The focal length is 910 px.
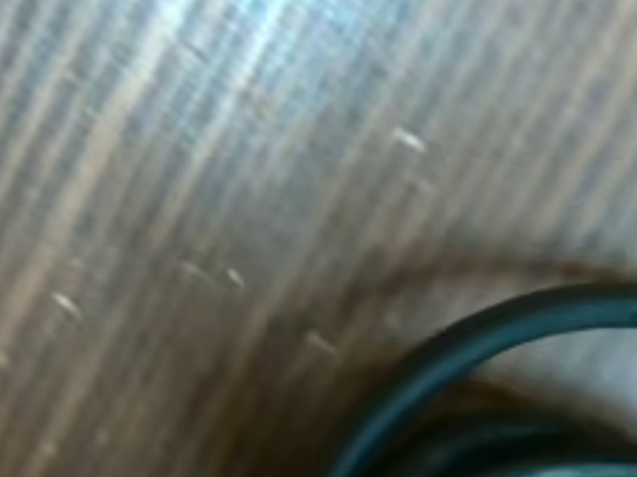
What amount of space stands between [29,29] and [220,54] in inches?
0.78

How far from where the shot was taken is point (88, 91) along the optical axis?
0.09m

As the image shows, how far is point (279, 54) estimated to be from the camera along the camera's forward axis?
0.09 meters

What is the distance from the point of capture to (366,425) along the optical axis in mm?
87

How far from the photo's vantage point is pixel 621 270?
0.09 metres

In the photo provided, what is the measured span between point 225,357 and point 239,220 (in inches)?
0.56

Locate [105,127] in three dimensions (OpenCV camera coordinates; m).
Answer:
(-0.022, -0.011, 0.093)

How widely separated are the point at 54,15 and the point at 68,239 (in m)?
0.02

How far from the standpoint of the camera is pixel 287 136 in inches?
3.61

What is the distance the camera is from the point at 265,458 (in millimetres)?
94

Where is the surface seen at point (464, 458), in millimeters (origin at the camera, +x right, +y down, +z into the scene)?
(14, 21, 86)

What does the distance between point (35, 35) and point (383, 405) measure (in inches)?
2.00

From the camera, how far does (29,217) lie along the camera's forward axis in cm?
9.4

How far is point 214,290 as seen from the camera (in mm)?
93

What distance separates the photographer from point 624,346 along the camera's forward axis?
0.09 meters

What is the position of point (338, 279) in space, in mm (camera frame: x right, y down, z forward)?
(2, 4, 92)

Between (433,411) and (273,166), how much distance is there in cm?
2.9
